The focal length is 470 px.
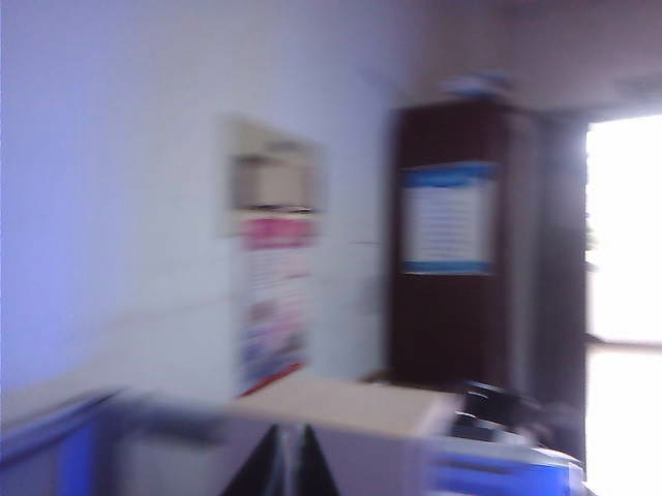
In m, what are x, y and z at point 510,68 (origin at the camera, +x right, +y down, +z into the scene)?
(0.738, -0.782, 2.041)

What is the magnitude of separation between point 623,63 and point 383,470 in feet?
6.952

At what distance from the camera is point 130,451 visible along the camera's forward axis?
570mm

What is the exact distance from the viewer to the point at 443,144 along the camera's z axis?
1728mm

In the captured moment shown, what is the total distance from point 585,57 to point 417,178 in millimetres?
953

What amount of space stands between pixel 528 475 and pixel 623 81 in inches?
77.62

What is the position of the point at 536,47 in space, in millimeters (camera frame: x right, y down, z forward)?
(839, -865, 2016)

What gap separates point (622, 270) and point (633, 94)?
0.750 meters

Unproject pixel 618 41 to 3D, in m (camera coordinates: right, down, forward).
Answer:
(1.150, -0.859, 1.944)

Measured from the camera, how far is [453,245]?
5.693 feet

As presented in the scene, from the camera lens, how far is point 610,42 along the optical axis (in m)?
1.951

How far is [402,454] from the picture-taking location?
43.9 cm

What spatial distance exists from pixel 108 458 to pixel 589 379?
2.108 m

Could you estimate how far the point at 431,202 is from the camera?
173.3 centimetres

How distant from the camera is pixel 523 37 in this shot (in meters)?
2.025

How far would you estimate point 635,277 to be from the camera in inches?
82.28

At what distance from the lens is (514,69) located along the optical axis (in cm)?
203.8
